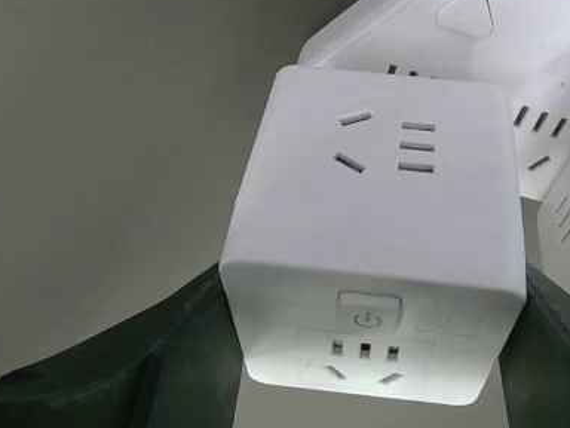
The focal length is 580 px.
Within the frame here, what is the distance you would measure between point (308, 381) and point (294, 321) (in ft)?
0.081

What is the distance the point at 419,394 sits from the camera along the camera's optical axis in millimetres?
134

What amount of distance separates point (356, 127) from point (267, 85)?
0.278 feet

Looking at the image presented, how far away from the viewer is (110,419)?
74 mm

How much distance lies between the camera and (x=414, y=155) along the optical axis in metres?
0.125

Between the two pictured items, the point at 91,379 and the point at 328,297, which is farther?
the point at 328,297

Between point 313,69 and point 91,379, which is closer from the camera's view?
point 91,379

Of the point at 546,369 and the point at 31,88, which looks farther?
the point at 31,88

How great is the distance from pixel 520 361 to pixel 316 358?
0.044 meters

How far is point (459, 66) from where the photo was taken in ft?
0.508

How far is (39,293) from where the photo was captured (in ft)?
0.891

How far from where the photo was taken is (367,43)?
15.8 centimetres

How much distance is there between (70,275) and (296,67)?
0.531ft

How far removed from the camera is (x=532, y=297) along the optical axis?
106mm

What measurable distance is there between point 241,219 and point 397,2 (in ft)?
0.247

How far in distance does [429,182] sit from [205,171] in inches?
4.97

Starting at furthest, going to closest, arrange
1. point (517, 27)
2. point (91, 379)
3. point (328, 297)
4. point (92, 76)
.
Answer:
point (92, 76) → point (517, 27) → point (328, 297) → point (91, 379)

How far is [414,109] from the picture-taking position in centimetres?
13.5

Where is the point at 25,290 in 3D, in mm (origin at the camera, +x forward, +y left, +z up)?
(272, 112, -33)

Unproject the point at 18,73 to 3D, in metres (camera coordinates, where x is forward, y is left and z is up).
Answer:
(0.221, 0.095, 0.051)

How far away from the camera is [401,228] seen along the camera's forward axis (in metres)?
0.112

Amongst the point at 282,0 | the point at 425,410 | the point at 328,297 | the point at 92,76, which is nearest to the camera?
the point at 328,297

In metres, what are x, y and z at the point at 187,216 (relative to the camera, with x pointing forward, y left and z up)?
(0.241, 0.038, -0.001)
